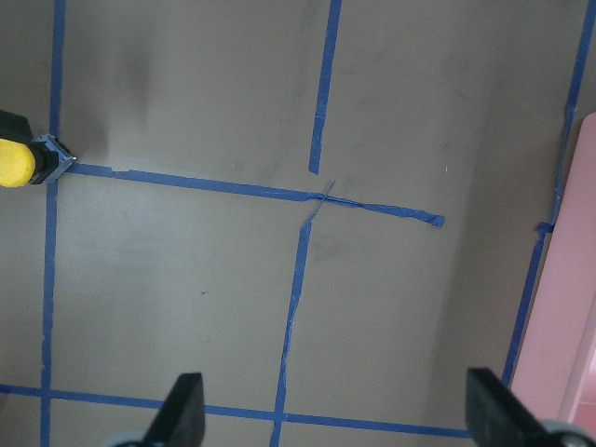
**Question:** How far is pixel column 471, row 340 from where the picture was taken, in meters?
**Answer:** Roughly 0.45 m

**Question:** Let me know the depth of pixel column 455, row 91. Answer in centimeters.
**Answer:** Roughly 40 cm

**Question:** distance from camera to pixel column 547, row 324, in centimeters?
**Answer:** Roughly 41 cm

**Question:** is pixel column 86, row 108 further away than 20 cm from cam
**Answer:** Yes

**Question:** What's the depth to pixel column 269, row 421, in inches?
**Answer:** Roughly 18 in

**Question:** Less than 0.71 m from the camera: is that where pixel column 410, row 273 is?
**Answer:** Yes

